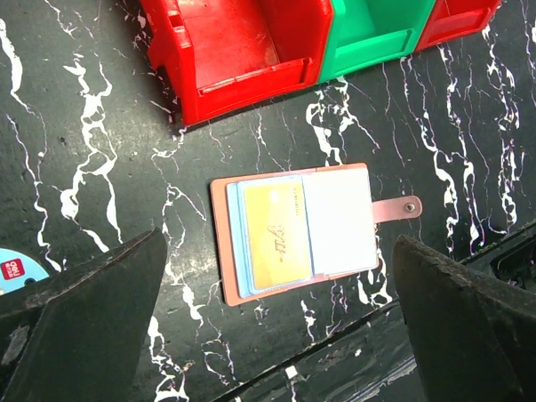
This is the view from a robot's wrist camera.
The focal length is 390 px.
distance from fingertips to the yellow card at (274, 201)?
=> 7.0 in
